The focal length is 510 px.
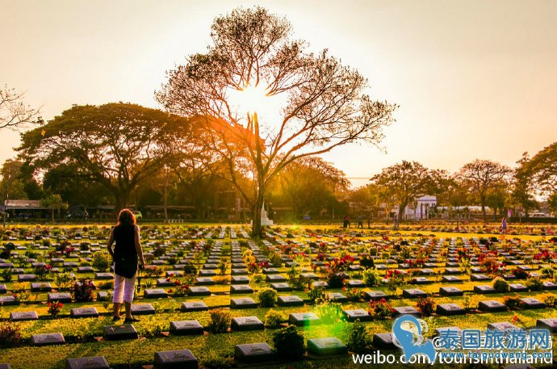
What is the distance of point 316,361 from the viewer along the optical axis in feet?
23.4

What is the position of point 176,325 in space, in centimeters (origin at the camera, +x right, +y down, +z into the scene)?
(-170, 236, 844)

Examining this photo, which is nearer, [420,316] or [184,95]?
[420,316]

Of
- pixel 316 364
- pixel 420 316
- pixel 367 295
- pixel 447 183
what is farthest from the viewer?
pixel 447 183

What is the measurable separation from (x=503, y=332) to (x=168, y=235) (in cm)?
2633

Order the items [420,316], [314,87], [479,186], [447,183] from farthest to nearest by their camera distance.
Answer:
[479,186] > [447,183] > [314,87] > [420,316]

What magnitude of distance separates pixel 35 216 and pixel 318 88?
63.4 meters

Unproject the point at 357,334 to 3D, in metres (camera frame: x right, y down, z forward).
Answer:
(1.16, 2.22, 7.46)

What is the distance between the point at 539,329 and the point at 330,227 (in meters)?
41.3

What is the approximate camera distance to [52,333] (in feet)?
27.0

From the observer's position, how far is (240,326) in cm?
866

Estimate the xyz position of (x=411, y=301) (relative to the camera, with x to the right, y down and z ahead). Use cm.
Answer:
(304, 268, 1159)

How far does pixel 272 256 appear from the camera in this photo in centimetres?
1853

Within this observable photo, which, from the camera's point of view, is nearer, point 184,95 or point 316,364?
point 316,364

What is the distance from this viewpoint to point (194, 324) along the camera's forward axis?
858 centimetres

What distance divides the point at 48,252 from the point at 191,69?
44.4 ft

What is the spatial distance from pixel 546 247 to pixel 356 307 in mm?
19701

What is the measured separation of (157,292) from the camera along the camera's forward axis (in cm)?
1180

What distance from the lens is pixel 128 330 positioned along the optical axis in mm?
8125

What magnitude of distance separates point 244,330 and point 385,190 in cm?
5454

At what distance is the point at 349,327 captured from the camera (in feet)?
28.1

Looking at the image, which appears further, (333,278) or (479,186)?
(479,186)

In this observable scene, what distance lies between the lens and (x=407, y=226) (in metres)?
53.6
